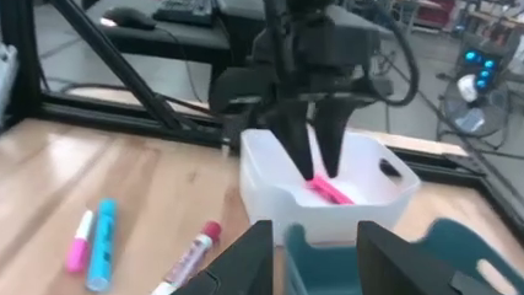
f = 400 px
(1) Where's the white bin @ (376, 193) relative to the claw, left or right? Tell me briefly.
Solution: The white bin @ (376, 193)? right.
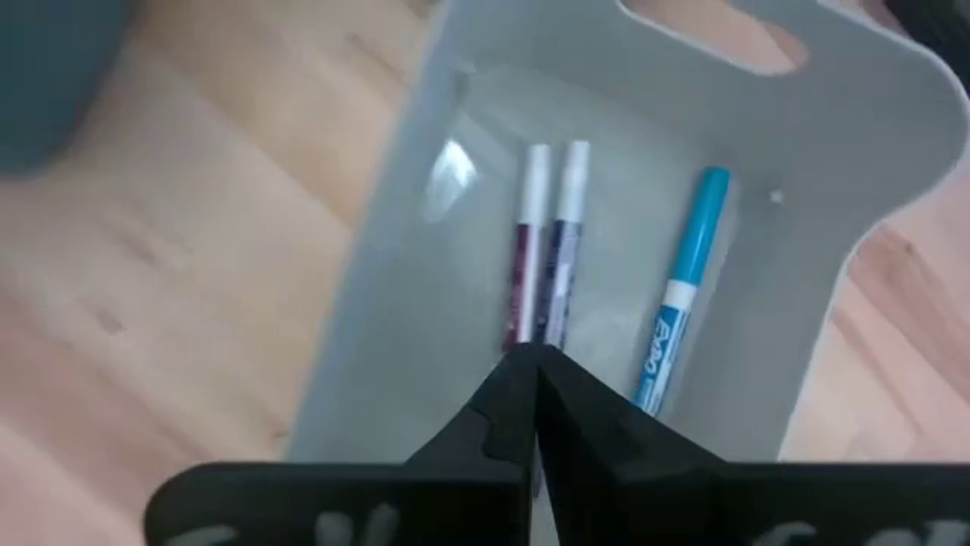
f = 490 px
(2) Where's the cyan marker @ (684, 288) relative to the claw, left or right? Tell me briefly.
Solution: The cyan marker @ (684, 288)? right.
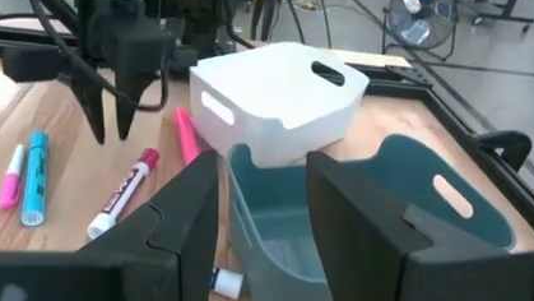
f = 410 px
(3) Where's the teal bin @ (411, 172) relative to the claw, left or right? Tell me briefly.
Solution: The teal bin @ (411, 172)? right.
